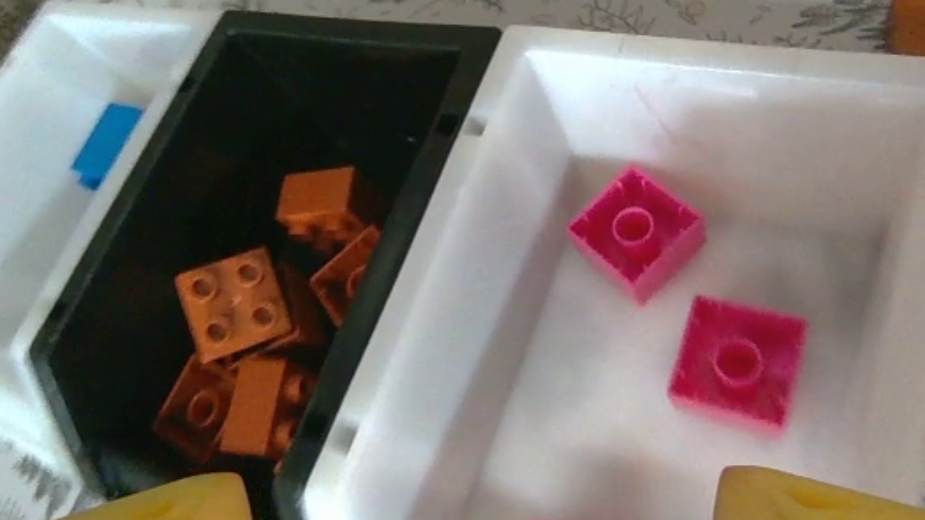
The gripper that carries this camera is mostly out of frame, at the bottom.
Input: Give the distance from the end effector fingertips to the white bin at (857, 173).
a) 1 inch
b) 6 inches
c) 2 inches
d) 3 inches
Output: b) 6 inches
